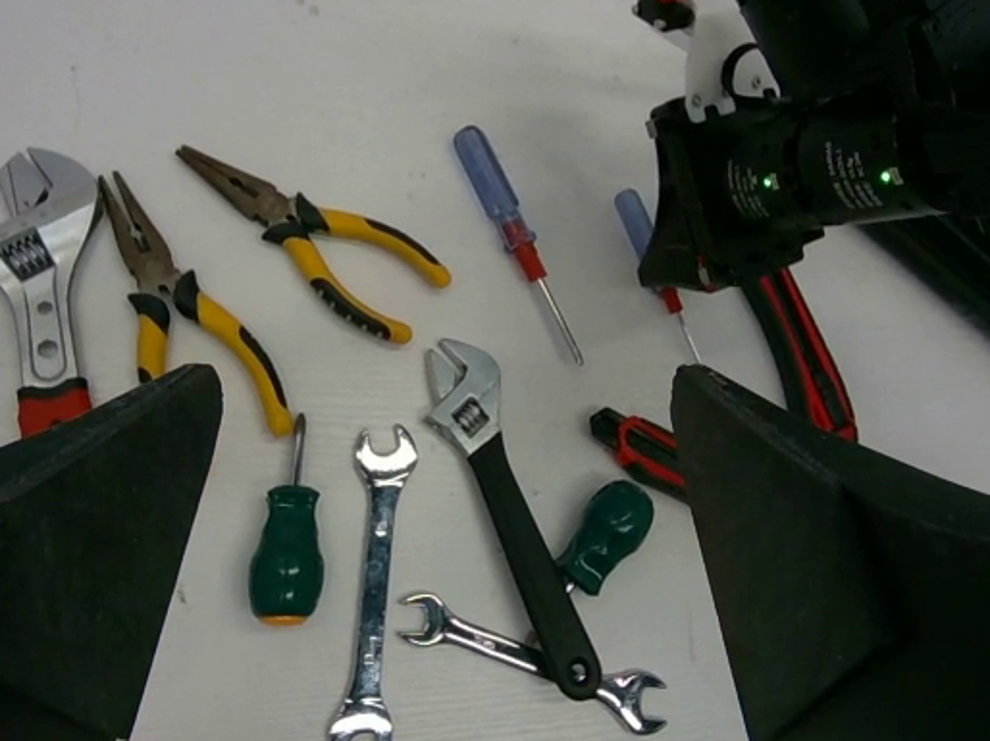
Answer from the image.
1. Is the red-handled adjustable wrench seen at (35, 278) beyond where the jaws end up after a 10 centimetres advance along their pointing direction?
yep
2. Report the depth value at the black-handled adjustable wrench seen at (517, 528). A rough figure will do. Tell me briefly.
Maybe 38 centimetres.
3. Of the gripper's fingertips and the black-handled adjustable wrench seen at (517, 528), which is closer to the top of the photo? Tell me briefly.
The gripper's fingertips are closer to the top edge than the black-handled adjustable wrench seen at (517, 528).
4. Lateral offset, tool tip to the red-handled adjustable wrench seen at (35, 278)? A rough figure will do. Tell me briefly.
For the red-handled adjustable wrench seen at (35, 278): 20 centimetres left.
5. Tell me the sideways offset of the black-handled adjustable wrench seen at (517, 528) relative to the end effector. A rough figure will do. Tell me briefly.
3 centimetres right or so.
